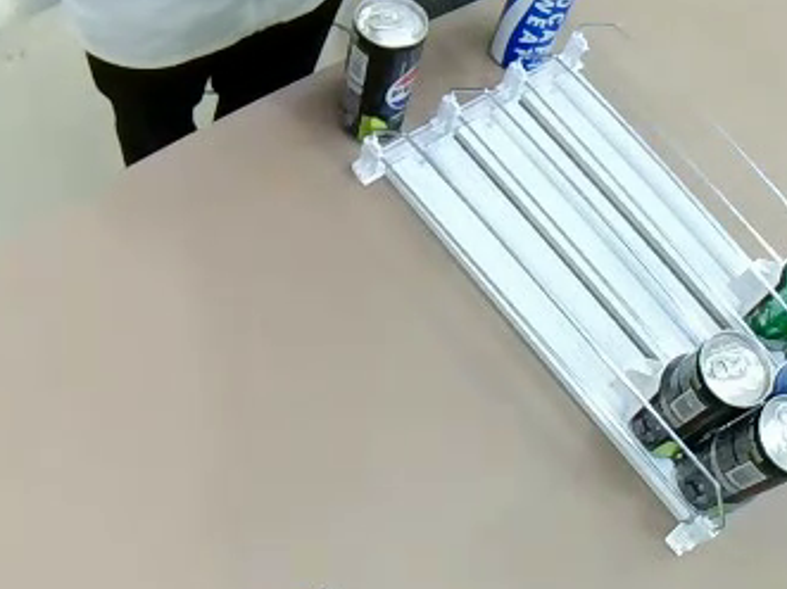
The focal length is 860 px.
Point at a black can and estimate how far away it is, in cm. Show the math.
Location: (716, 383)
Opposite edges: (677, 357), (719, 426)
Size in pixels = sqrt((719 - 677)^2 + (426 - 357)^2) = 81 px
Physical size ≈ 5.2 cm
Depth = focal length * physical size / size in pixels = 860 * 5.2 / 81 = 55.2 cm
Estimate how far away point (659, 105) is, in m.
0.76
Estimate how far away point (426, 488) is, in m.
0.57
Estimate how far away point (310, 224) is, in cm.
61.5
